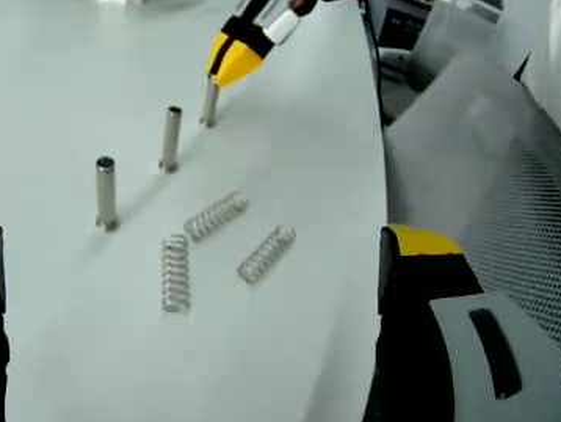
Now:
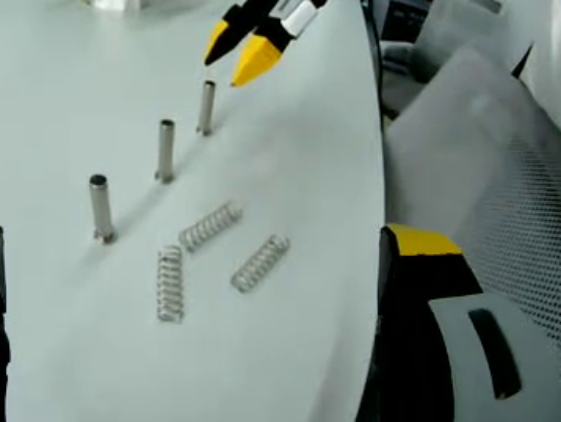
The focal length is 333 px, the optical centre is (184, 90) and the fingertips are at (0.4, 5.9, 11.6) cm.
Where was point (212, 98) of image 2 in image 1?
[217, 90]
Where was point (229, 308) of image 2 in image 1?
[234, 299]
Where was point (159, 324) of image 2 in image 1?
[164, 315]
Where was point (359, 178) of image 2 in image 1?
[360, 174]
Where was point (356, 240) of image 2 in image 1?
[358, 239]
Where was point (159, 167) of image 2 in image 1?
[163, 155]
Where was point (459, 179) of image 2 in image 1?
[459, 180]
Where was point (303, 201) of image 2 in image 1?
[307, 195]
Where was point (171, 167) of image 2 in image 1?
[175, 156]
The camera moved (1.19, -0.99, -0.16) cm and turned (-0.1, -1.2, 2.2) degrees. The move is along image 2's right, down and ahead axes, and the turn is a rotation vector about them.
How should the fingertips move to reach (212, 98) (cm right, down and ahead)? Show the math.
Same point in image 1: (217, 90)
Lens distortion: small
With the camera's turn undone = (217, 90) rotated by (0.1, 1.2, -2.2) degrees = (224, 88)
Parallax in x = 224 - 212 = 12 px
Pixels from centre = 224 - 184 = 40 px
Depth = (focal length * move right - pixels from centre * move ahead) / parallax = (333 * 1.19 - 40 * (-0.16)) / 12 = (396.27 - (-6.4)) / 12 = 402.67 / 12 = 33.6 cm
Right of the camera = (x - centre x) * depth / focal length = (212 - 184) * 33.6 / 333 = 2.8 cm
Down from the camera = (y - centre y) * depth / focal length = (98 - 90) * 33.6 / 333 = 0.8 cm
Offset = (right, down, depth) - fingertips = (2.8, 0.8, 33.6) - (0.4, 5.9, 11.6) = (2.4, -5.1, 22.0) cm
Would closing now pinch that exact spot? no
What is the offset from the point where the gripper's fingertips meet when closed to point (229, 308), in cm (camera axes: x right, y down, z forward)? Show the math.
Same point in image 1: (234, 299)
Lens distortion: too large to triangulate
Depth: about 17.6 cm
Right of the camera: about 2.8 cm
Down from the camera: about 13.8 cm
Offset = (right, down, depth) - fingertips = (2.8, 13.8, 17.6) - (0.4, 5.9, 11.6) = (2.4, 7.9, 6.0) cm
Would closing now pinch that exact spot? no
